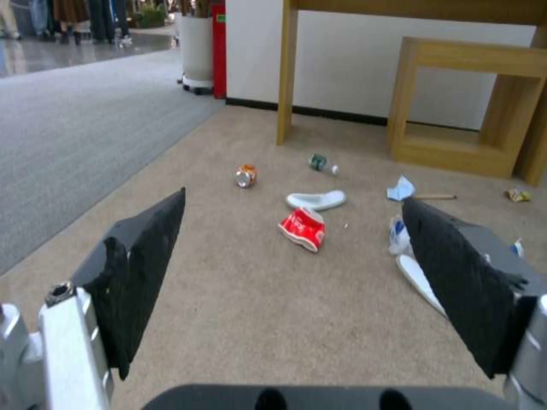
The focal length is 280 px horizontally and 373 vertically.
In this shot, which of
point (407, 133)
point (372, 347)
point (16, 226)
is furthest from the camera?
point (407, 133)

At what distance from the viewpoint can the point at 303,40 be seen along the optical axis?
2057mm

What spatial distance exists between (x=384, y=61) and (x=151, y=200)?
1725 mm

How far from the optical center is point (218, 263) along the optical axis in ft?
2.867

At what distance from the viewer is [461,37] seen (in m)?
1.834

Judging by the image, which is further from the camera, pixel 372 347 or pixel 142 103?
pixel 142 103

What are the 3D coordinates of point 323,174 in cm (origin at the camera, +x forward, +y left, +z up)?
(139.5, -24.6, 12.0)

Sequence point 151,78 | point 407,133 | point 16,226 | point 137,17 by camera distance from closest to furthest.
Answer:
1. point 16,226
2. point 407,133
3. point 151,78
4. point 137,17

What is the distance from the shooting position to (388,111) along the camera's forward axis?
206.9 cm

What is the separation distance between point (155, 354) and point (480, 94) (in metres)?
2.257

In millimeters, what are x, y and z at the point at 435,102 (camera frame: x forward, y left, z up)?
(1964, -1141, 555)

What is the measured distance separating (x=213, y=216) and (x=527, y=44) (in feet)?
6.989

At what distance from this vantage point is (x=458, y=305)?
9.5 cm

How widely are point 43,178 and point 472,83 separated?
2517 millimetres

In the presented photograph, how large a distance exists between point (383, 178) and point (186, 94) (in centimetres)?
184.6

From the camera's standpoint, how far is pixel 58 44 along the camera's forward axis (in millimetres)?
4652

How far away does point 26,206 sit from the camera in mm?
1027

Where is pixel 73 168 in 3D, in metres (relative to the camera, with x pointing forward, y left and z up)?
(1.284, 0.937, 0.132)

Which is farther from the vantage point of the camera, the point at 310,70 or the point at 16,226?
the point at 310,70

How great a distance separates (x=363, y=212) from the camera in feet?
3.745

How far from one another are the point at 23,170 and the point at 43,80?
190.3 cm

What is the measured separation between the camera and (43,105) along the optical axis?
201.3cm

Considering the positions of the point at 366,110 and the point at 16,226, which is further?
the point at 366,110
